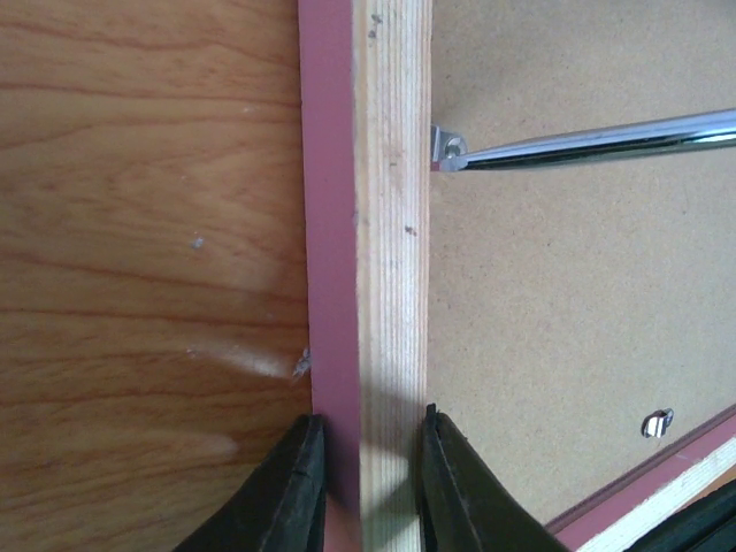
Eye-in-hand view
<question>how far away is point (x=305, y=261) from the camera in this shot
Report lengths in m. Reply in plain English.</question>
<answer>In this image, the depth of point (x=305, y=261) is roughly 0.090 meters.</answer>
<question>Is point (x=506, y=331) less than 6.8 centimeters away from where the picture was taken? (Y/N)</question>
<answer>N</answer>
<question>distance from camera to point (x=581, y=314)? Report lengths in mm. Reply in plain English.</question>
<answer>Point (x=581, y=314) appears at a camera distance of 142 millimeters.</answer>
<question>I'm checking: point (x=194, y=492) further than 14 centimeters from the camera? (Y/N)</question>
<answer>N</answer>
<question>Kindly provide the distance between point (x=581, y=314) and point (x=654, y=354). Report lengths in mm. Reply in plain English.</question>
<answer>The estimated distance from point (x=654, y=354) to point (x=581, y=314) is 58 millimeters.</answer>
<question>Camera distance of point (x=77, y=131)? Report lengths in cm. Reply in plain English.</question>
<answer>Looking through the camera, point (x=77, y=131) is about 6.7 centimeters away.</answer>
